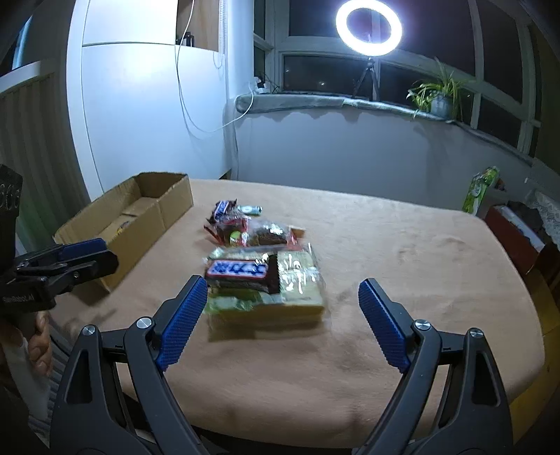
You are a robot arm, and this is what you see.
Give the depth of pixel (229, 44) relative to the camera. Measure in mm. 636 mm
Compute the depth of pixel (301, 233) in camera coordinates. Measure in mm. 331 mm
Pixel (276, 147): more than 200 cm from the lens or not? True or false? false
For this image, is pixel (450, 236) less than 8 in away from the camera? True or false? false
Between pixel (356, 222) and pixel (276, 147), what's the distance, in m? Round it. 0.58 m
